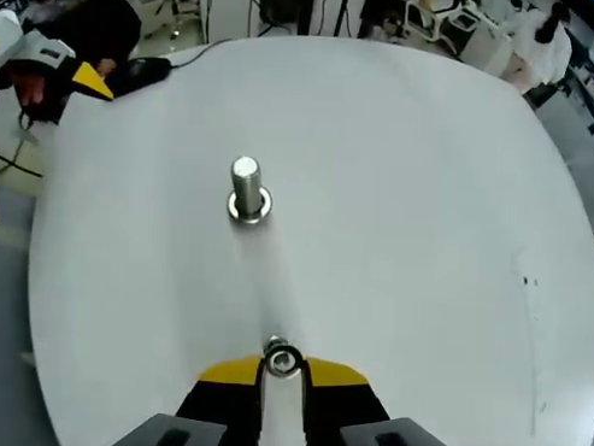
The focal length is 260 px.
In camera coordinates, point <209, 383> has a depth of 7.3 centimeters.
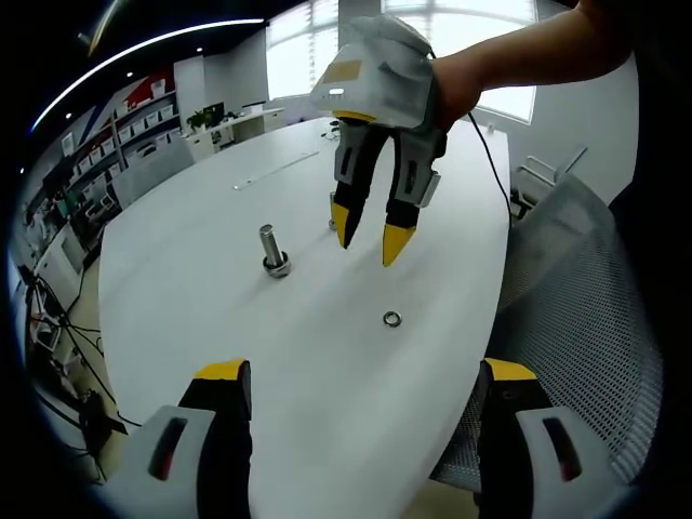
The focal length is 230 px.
In camera coordinates, the small loose washer at pixel <391, 318> has a depth of 24.0 centimeters.
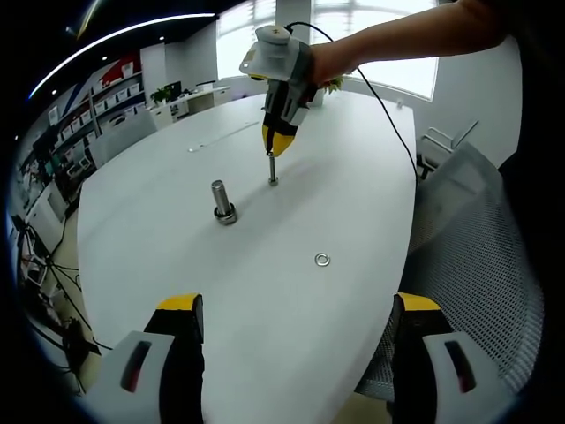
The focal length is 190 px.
In camera coordinates, point <299, 253> has a depth of 24.3 centimeters.
